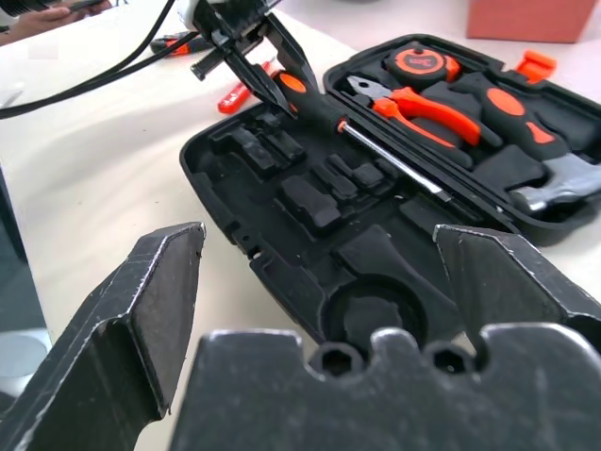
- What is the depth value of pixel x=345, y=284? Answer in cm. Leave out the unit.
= 23.0
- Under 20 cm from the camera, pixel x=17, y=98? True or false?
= False.
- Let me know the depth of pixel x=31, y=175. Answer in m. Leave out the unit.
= 0.346
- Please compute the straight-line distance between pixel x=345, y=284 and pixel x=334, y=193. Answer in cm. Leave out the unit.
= 7.1
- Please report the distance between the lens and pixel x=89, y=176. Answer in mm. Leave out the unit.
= 339
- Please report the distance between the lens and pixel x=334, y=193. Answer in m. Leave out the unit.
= 0.270
